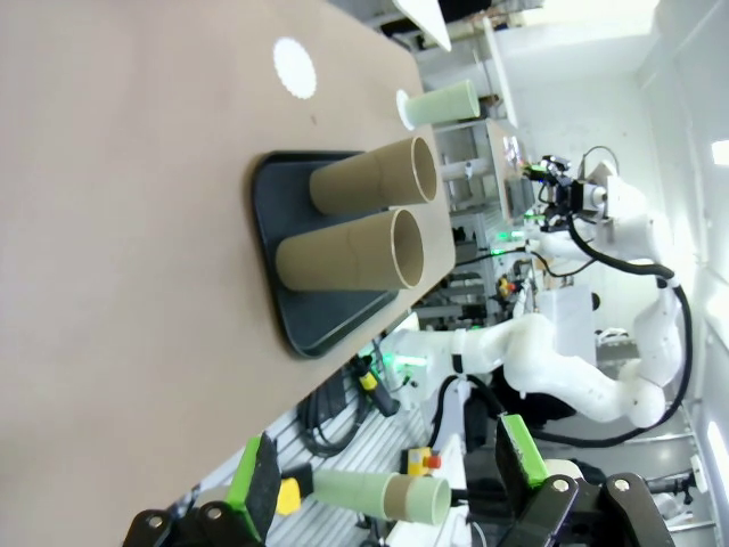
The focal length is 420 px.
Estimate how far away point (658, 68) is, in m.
3.123
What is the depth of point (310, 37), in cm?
58.7
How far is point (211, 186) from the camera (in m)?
0.404
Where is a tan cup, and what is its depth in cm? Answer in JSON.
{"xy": [370, 253], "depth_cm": 40.6}
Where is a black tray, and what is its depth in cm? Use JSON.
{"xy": [314, 319], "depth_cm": 53.9}
